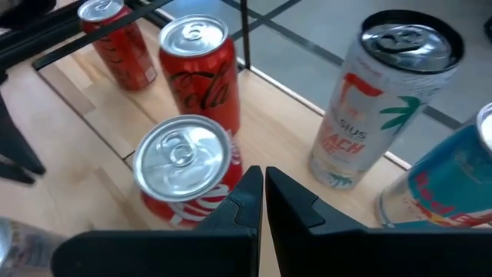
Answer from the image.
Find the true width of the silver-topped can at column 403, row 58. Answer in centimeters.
5.0 cm
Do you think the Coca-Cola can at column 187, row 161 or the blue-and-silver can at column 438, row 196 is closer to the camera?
the Coca-Cola can
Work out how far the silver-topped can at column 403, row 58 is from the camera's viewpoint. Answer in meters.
0.130 m
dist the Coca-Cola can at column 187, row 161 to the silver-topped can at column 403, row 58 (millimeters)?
127 mm
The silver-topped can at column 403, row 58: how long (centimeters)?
15.3 cm
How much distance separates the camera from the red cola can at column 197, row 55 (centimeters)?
18.5 cm
